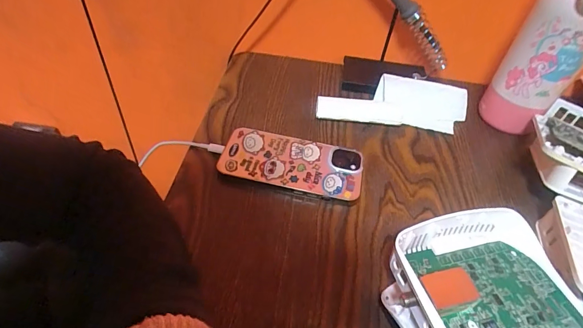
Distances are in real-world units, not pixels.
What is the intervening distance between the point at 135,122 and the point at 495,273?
70.1 cm

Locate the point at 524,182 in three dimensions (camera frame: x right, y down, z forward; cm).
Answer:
(25.1, 1.9, 38.2)

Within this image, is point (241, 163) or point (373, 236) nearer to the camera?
point (373, 236)

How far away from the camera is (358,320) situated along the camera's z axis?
27.3 cm

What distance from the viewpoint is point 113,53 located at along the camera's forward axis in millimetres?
627

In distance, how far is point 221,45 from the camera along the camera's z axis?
47.5 centimetres

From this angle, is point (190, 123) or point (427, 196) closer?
point (427, 196)

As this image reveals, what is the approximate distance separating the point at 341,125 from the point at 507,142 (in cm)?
19.6

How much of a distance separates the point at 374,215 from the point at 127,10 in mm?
469

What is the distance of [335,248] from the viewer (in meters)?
0.31

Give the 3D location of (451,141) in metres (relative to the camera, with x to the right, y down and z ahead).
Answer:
(0.183, -0.026, 0.409)

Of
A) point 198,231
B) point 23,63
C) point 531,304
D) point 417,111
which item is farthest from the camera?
point 23,63

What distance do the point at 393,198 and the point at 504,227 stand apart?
98 millimetres

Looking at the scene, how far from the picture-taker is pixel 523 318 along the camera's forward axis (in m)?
0.25

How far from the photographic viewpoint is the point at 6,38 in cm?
60.7

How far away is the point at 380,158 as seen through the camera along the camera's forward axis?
39.0 cm

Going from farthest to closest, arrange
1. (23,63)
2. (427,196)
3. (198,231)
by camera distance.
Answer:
(23,63)
(427,196)
(198,231)

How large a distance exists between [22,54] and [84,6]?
0.549 ft

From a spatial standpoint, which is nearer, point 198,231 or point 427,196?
point 198,231

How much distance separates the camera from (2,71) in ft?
2.12

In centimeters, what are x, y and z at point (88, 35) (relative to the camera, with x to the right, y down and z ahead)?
(-35.0, -22.1, 61.3)

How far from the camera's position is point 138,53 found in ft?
1.96

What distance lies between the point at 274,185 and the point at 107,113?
54.5 cm
